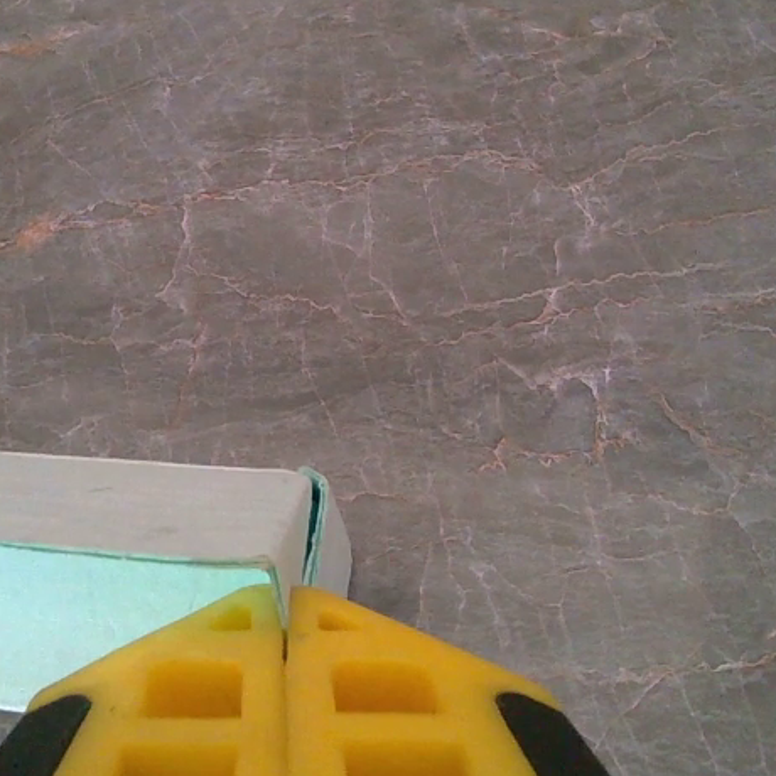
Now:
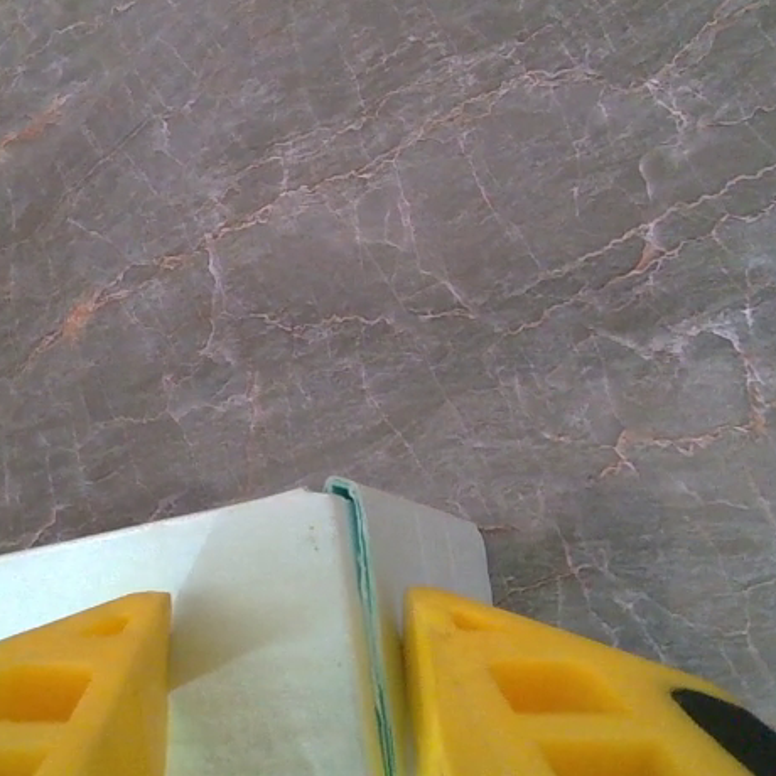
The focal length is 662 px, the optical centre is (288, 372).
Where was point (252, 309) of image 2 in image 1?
[214, 270]
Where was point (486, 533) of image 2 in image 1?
[380, 500]
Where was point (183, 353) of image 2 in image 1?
[138, 291]
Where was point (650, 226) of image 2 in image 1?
[553, 291]
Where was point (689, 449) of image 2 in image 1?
[547, 462]
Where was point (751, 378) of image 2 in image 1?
[600, 419]
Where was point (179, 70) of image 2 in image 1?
[193, 47]
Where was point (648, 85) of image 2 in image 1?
[572, 188]
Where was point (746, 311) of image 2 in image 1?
[606, 370]
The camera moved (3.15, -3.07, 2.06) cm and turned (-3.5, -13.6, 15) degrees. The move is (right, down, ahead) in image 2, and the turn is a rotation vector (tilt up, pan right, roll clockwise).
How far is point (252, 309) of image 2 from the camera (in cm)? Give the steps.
In image 1: (214, 270)
Lens distortion: small
With the camera's turn undone = (214, 270) rotated by (3.5, 13.6, -15) degrees = (341, 231)
Disparity in x = 341 - 252 = 89 px
Pixels from centre = 341 - 288 = 53 px
Depth = (focal length * move right - pixels from centre * move ahead) / disparity = (662 * 3.15 - 53 * 2.06) / 89 = (2085.3 - 109.18) / 89 = 1976.12 / 89 = 22.2 cm
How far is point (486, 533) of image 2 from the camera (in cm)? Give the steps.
In image 1: (380, 500)
Lens distortion: small
With the camera's turn undone = (380, 500) rotated by (3.5, 13.6, -15) degrees = (573, 415)
Disparity in y = 415 - 533 = -118 px
Pixels from centre = 415 - 372 = 43 px
Depth = (focal length * move down - pixels from centre * move ahead) / disparity = (662 * (-3.07) - 43 * 2.06) / (-118) = (-2032.34 - 88.58) / (-118) = -2120.92 / (-118) = 18.0 cm
